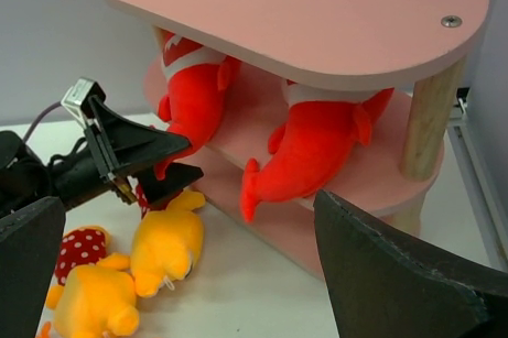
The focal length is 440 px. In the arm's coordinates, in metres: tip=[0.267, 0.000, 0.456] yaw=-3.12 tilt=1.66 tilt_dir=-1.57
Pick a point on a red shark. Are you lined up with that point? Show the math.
Red shark: at (198, 73)
Spot straight below the gripper: (228, 303)
Offset right in the picture ≈ -0.034 m
Offset up in the picture ≈ 0.305 m
Picture right, in the arm's axes = (cos(yaw), sin(yaw)) = (cos(-3.12), sin(-3.12)) = (-1.000, -0.022)
Picture up, in the arm's axes = (-sin(yaw), cos(yaw)) = (0.022, -1.000)
Move = offset right × picture right + offset up × picture up = -0.034 × (-1.000, -0.022) + 0.305 × (0.022, -1.000) = (0.041, -0.304) m
Target = tip + move = (0.267, 0.000) + (0.041, -0.304) = (0.308, -0.304) m
Length of the move = √(0.041² + (-0.304)²) = 0.307 m
Lined up (within 0.02 m)? 0.307 ≥ 0.02, so no
